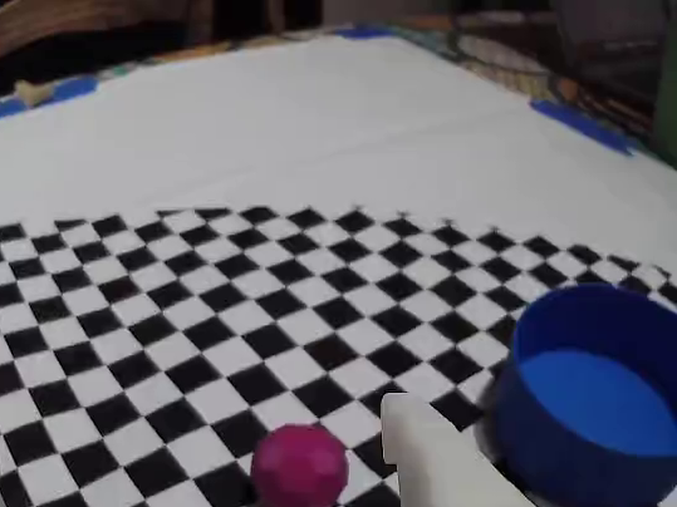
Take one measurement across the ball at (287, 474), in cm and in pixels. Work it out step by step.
Actual span ≈ 3.4 cm
Edge pixels: (250, 476), (348, 472)
Span in pixels = √((348 − 250)² + (476 − 472)²) = 98 px
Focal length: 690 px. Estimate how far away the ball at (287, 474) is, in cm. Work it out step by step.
Distance = focal length × actual span / span in pixels = 690 × 3.4 / 98 = 23.9 cm
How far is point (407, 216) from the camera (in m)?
0.416
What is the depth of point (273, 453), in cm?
22.7
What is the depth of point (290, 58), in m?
0.660
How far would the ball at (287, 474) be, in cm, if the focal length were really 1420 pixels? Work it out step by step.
Distance = focal length × actual span / span in pixels = 1420 × 3.4 / 98 = 49.3 cm
